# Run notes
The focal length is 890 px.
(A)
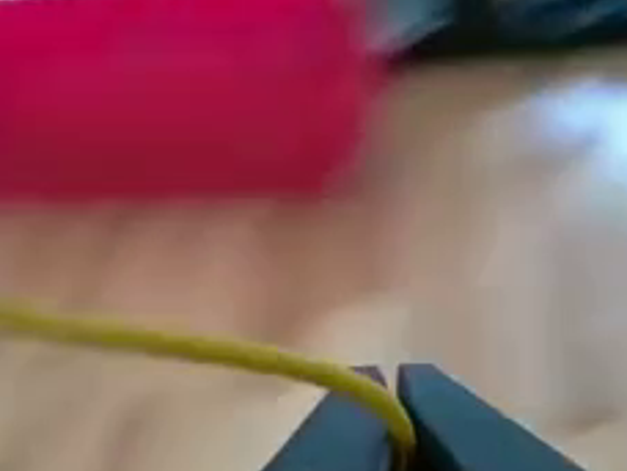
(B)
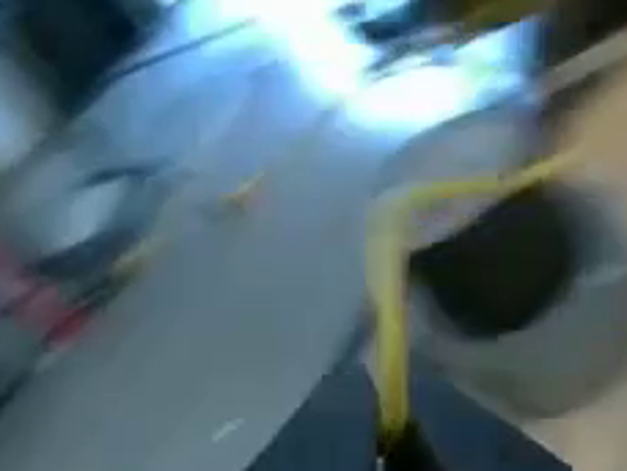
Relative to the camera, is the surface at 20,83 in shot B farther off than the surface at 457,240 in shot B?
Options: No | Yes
Yes
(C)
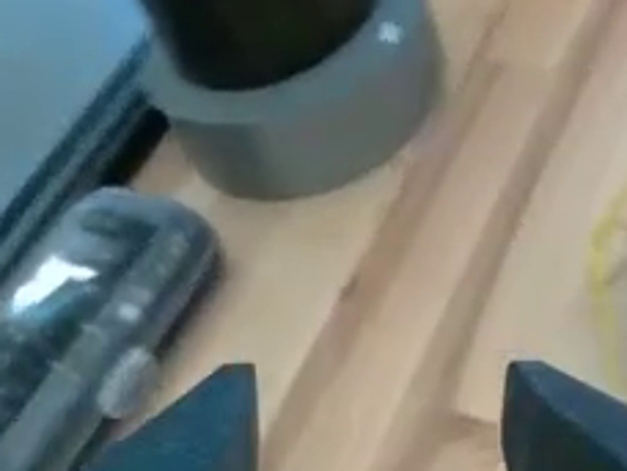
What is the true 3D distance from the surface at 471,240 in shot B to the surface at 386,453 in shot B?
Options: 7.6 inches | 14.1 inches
14.1 inches
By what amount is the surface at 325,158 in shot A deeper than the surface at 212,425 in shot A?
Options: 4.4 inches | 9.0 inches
4.4 inches
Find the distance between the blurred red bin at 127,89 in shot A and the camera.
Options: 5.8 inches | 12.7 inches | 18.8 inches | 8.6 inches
18.8 inches
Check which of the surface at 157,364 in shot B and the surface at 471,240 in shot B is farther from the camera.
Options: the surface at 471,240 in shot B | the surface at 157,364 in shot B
the surface at 157,364 in shot B
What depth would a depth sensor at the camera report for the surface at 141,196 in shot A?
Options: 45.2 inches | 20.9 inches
20.9 inches
